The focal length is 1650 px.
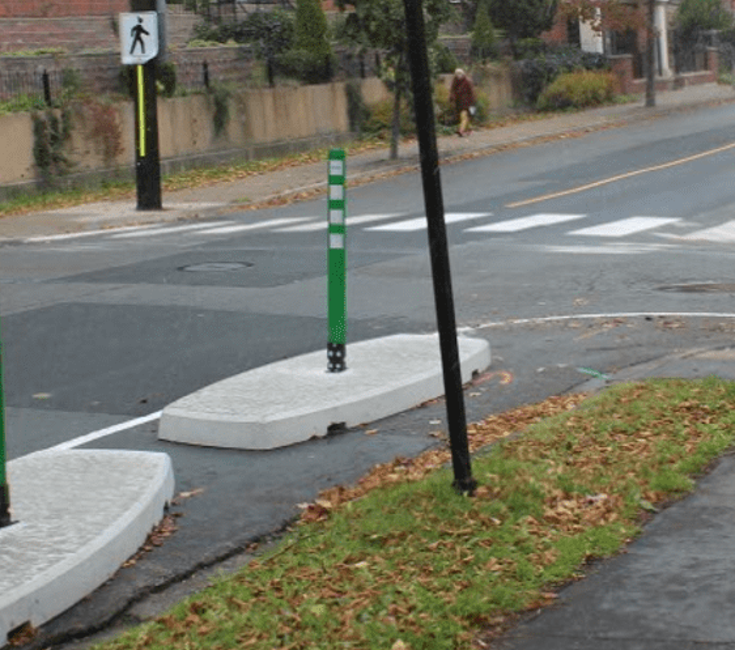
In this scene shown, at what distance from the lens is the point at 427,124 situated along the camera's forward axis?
6.48 meters

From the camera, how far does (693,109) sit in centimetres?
4810

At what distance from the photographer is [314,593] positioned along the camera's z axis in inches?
226

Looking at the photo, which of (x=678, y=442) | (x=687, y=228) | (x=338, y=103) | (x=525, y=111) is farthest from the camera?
(x=525, y=111)

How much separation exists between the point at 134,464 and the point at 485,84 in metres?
37.8

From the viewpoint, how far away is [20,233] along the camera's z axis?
75.9 feet

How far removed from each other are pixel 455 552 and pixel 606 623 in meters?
0.83

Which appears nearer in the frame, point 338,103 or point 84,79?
point 84,79

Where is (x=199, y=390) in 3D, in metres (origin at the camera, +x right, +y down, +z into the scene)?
(-1.02, 0.39, 10.04)

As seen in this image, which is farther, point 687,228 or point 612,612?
point 687,228

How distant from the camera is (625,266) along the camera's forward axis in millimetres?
16501

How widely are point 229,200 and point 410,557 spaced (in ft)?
70.7

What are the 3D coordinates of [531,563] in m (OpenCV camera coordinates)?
(0.59, 0.86, 6.01)

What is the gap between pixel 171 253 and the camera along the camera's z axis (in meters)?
18.8

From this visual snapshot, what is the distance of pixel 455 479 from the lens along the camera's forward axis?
6.81m

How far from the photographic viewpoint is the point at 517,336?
12327mm

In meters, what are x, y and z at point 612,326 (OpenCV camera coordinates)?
(1.88, 0.01, 12.66)

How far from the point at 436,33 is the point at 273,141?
4338 millimetres

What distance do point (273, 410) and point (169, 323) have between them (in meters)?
4.52

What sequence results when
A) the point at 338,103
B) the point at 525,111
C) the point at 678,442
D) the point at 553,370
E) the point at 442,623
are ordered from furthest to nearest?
the point at 525,111 > the point at 338,103 > the point at 553,370 > the point at 678,442 > the point at 442,623

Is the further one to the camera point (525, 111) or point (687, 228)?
point (525, 111)

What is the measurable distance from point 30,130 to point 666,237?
12.8 meters

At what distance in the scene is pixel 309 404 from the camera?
8.81 m
